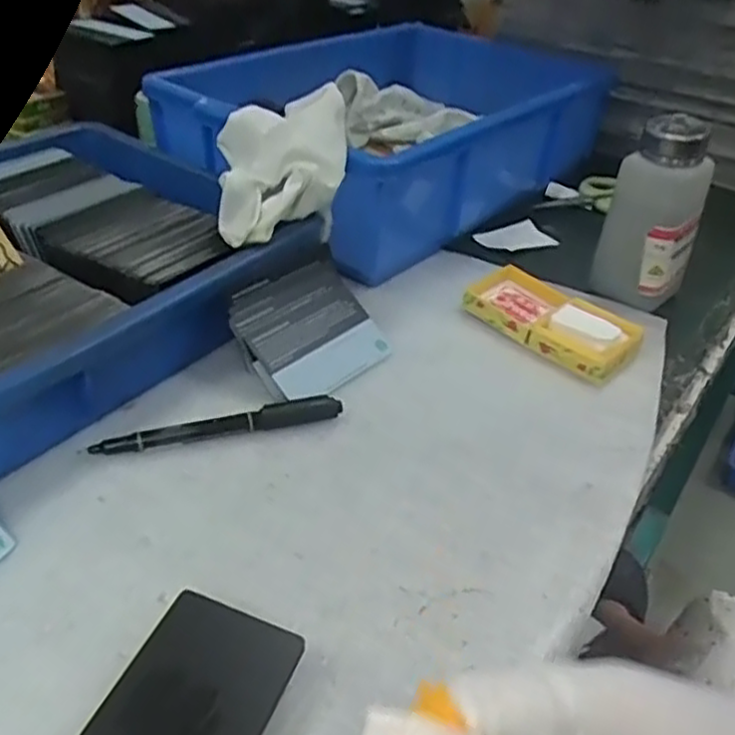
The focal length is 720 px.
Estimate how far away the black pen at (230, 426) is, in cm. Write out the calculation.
Edge pixels: (87, 448), (342, 405)
Actual size across the view ≈ 13.6 cm
Apparent size = sqrt((342 - 87)^2 + (448 - 405)^2) = 259 px
Distance = focal length * actual size / apparent size = 720 * 13.6 / 259 = 37.8 cm
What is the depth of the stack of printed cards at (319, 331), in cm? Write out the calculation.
Edge pixels: (265, 281), (334, 391)
Actual size across the view ≈ 7.9 cm
Apparent size = sqrt((334 - 265)^2 + (391 - 281)^2) = 130 px
Distance = focal length * actual size / apparent size = 720 * 7.9 / 130 = 43.8 cm
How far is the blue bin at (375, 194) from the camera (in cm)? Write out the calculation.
Edge pixels: (174, 156), (610, 71)
Actual size across the view ≈ 39.3 cm
Apparent size = sqrt((610 - 174)^2 + (156 - 71)^2) = 444 px
Distance = focal length * actual size / apparent size = 720 * 39.3 / 444 = 63.7 cm
